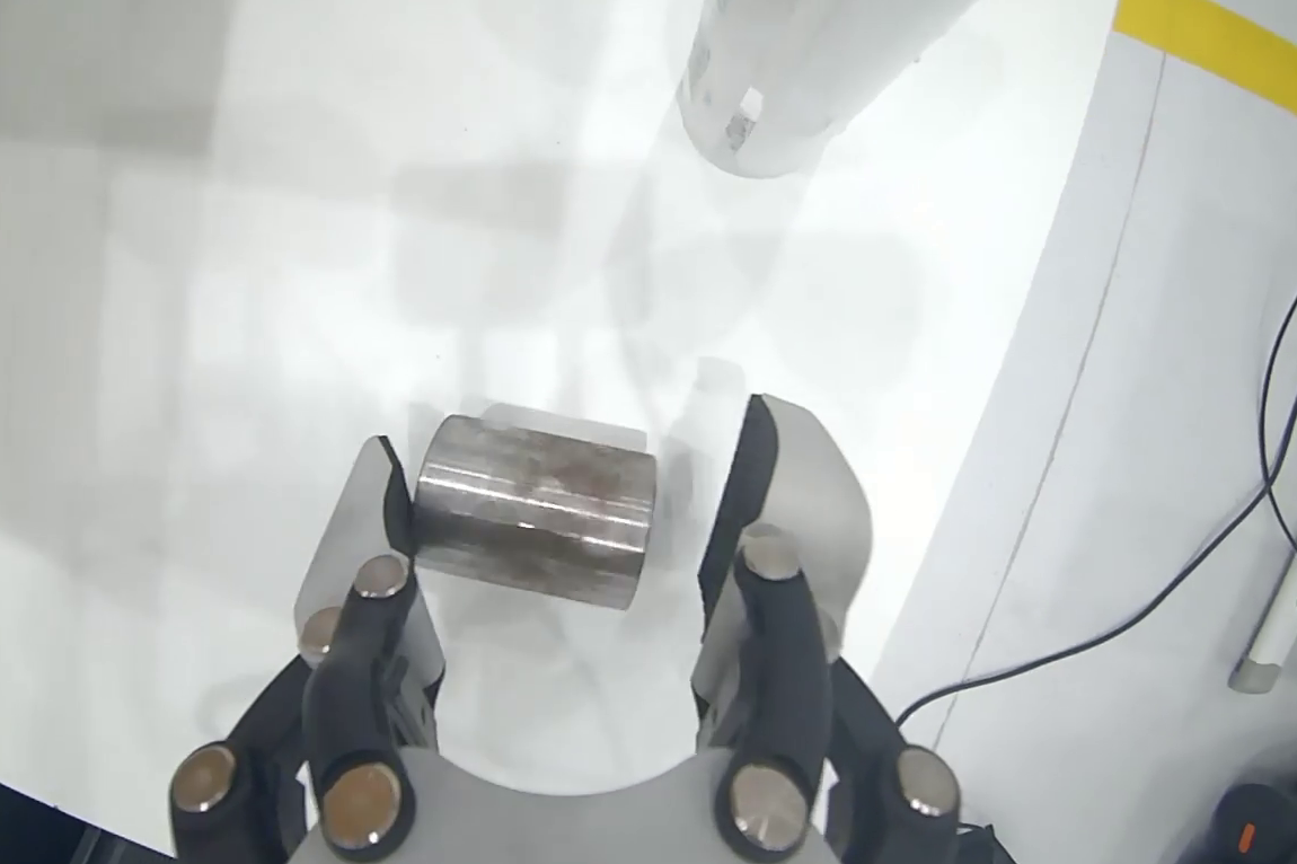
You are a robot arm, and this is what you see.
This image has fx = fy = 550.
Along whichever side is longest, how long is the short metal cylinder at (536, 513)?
Approximately 49 mm
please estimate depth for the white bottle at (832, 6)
Approximately 71 mm
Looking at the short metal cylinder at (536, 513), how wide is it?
Approximately 34 mm
